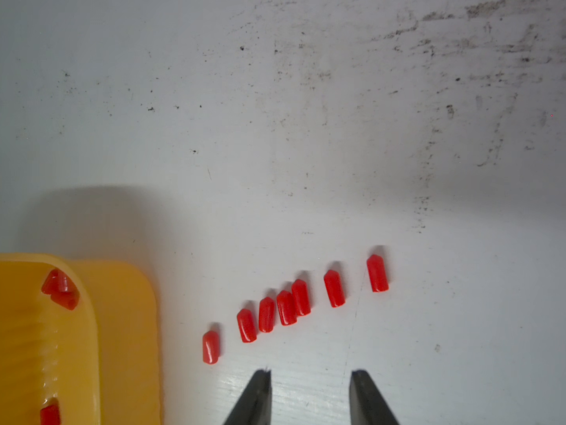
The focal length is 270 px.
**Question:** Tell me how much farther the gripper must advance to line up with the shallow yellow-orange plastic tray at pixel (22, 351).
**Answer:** approx. 4.5 in

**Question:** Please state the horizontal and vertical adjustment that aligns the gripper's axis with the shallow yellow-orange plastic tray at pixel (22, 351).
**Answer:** left 10.7 in, down 4.7 in

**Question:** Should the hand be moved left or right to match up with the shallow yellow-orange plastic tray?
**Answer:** left

